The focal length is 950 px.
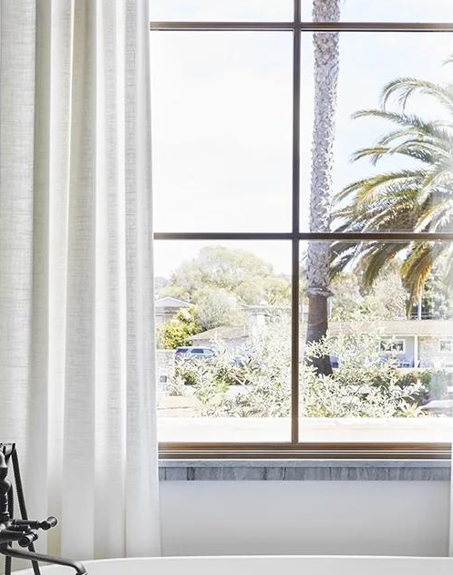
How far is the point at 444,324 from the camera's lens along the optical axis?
300 centimetres

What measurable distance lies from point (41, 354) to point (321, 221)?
0.98 meters

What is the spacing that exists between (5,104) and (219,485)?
1281 mm

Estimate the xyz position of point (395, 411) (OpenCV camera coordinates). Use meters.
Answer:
(0.54, 0.40, 2.98)

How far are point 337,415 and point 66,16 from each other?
1444 mm

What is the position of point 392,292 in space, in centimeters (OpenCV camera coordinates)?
(53, 2, 303)

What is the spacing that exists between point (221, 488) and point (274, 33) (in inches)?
57.9

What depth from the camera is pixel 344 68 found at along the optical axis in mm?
3104

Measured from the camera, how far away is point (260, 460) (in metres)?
2.88

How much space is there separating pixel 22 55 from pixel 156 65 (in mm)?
487

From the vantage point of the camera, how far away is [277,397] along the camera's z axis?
3.02m

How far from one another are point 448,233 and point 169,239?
0.90 meters

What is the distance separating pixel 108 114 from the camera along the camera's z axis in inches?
110

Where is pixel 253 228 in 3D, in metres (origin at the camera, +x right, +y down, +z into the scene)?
(0.09, -0.19, 3.08)

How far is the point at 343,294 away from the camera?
3037 millimetres

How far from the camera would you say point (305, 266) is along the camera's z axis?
306cm

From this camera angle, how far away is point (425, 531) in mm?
2826

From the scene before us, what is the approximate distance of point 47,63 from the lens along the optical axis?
9.20 feet
